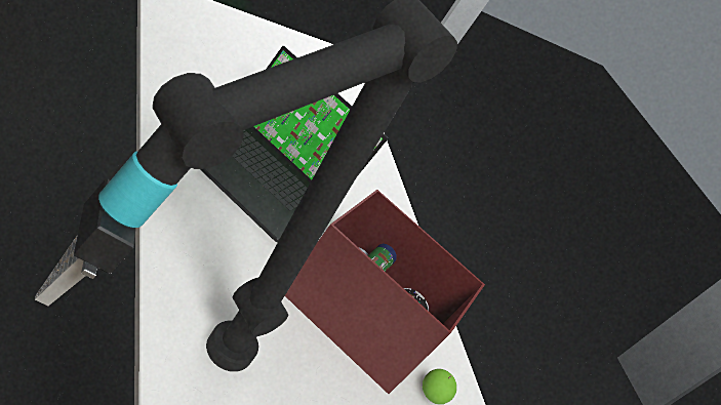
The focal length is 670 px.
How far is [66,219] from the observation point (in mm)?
2226

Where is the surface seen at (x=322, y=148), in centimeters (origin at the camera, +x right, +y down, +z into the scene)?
(-9.4, -13.5, 165.9)

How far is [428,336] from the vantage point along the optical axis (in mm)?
1252

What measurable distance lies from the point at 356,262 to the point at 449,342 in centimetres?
41.1

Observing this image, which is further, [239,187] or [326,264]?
[239,187]

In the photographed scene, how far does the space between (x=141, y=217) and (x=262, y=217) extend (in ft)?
2.574

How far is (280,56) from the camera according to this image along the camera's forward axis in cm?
166.4

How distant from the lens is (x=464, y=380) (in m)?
1.489

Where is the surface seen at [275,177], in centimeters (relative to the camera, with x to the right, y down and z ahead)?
(-20.7, -6.0, 162.5)

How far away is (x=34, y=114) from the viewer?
2480mm

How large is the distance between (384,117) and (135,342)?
640 millimetres

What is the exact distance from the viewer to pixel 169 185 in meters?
0.708

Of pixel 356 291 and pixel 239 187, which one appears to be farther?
pixel 239 187

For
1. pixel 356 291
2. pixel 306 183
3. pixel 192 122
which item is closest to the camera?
pixel 192 122

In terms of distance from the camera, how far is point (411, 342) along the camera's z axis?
4.185 ft

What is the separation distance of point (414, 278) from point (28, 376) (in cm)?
111.9

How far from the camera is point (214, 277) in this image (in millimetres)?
1328

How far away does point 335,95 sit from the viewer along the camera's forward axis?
163.2 centimetres

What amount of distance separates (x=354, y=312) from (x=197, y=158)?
0.699 metres

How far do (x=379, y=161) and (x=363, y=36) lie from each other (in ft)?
3.942

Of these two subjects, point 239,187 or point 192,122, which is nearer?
point 192,122

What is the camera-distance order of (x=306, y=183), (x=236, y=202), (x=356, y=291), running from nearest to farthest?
(x=356, y=291), (x=236, y=202), (x=306, y=183)

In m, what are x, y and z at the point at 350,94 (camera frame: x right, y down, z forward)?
(-0.033, -0.344, 2.133)
